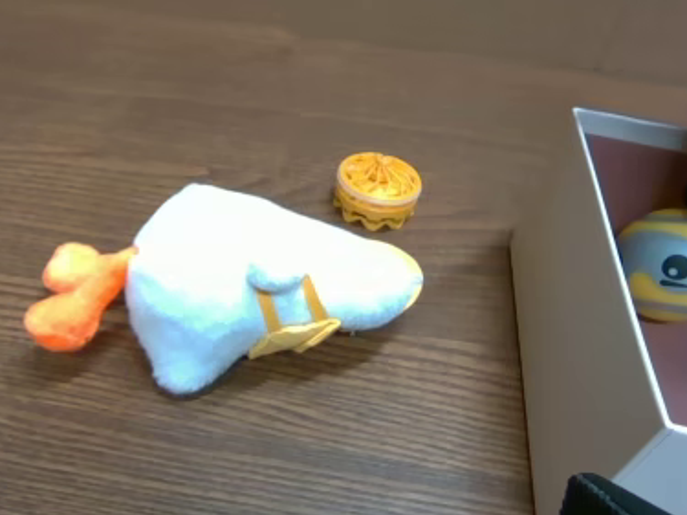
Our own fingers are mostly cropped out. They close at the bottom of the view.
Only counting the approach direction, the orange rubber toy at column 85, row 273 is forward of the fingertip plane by 16 cm.
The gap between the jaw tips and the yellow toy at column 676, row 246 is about 28 cm.
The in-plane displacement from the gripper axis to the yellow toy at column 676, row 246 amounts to 20 cm right and 4 cm down.
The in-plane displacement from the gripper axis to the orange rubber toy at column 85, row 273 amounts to 8 cm left and 4 cm down.
